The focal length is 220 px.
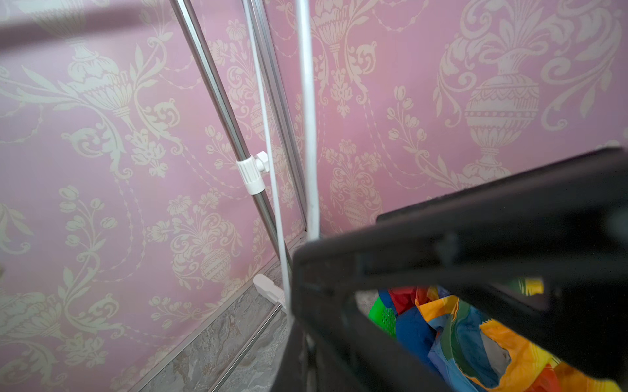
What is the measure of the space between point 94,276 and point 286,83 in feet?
1.85

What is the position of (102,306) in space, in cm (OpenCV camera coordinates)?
(-42.2, 21.5, 44.3)

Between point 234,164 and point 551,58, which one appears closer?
point 551,58

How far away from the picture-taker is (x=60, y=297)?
0.40 metres

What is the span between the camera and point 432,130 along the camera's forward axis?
1.253 ft

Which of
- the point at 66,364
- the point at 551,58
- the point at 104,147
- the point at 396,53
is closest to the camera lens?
the point at 551,58

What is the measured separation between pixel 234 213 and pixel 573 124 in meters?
0.64

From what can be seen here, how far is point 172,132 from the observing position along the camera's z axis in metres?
0.46

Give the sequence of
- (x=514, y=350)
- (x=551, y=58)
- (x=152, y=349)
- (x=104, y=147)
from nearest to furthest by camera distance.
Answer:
1. (x=514, y=350)
2. (x=551, y=58)
3. (x=104, y=147)
4. (x=152, y=349)

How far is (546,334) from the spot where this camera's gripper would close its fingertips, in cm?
8.3

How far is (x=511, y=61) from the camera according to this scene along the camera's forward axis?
0.28 m

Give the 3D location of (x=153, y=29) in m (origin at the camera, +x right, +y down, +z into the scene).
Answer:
(-0.286, -0.277, 0.398)

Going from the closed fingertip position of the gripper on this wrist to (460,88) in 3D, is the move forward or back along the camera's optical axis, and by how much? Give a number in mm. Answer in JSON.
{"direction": "forward", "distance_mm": 231}

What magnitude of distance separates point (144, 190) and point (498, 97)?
2.048 ft

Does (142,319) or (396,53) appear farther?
(142,319)

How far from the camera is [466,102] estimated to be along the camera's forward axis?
0.33 meters

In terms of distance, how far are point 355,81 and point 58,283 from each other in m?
0.64

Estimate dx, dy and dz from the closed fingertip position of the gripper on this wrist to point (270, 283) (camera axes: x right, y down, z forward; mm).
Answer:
(-113, 178, 498)

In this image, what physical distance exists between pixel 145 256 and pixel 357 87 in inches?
21.97

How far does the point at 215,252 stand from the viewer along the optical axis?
1.934ft

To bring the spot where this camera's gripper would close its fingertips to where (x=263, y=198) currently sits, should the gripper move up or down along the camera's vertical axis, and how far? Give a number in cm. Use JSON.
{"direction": "up", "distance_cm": 4.2}

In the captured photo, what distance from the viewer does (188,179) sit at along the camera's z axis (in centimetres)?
50.0

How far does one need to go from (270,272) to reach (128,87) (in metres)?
0.54

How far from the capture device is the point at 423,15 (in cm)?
31.5

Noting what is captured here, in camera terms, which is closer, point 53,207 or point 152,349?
point 53,207

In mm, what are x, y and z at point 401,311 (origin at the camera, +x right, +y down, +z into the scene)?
(165, 205, 404)

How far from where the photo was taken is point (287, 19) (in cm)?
47.3
